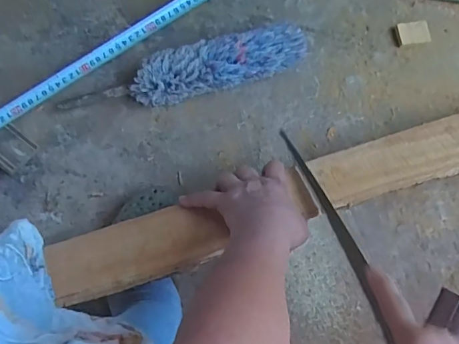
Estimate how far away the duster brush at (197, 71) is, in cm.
57.4
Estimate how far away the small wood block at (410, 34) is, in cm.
61.6
